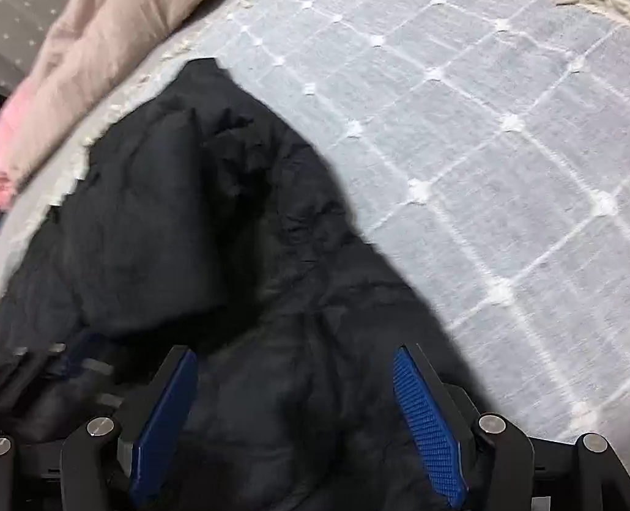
[request] Find the real distance, not the image one, between pixel (81, 168) and pixel (592, 215). (in cm) A rough figure will do.
[reply] 64 cm.
[request] How far is pixel (523, 302) from me, looking through this camera? (in cm) A rough figure will do.
[reply] 16 cm.
[request] Is pixel (176, 228) at a shallower depth than pixel (563, 267)? Return a boolean.
[reply] False
[request] Between pixel (81, 168) and pixel (34, 93), which is further from where the shot was taken?
[reply] Pixel (34, 93).
